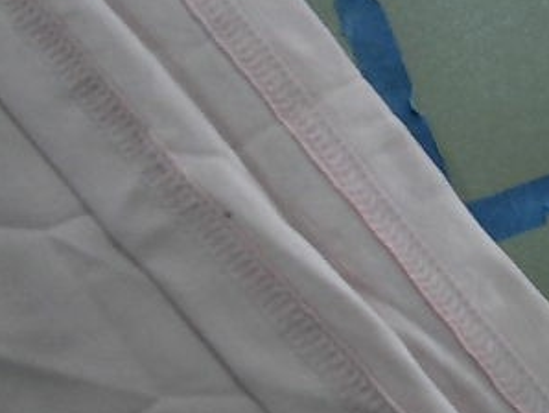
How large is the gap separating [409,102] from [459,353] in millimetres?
54

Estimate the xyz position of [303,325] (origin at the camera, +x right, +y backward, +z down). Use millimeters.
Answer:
(6, -170, 24)

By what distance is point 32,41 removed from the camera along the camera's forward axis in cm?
19.0

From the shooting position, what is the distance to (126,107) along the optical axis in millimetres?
184

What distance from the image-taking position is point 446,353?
16.6cm

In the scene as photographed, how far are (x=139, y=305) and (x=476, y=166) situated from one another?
0.244ft

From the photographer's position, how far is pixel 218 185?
0.18 m

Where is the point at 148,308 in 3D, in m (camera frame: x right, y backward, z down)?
(-0.025, -0.175, 0.020)

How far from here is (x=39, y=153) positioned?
7.25 inches

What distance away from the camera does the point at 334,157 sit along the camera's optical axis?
0.18 m

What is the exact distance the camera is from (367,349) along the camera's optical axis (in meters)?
0.17

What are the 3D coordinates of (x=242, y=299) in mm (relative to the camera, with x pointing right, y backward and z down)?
(-6, -173, 19)

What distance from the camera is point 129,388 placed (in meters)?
0.17

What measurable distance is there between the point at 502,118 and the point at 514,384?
55 millimetres

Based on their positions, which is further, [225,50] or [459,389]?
[225,50]

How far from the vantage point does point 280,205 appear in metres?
0.18

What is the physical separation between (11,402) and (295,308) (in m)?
0.06

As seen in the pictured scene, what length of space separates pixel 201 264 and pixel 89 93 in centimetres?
4.4

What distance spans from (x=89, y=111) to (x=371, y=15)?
0.06 meters
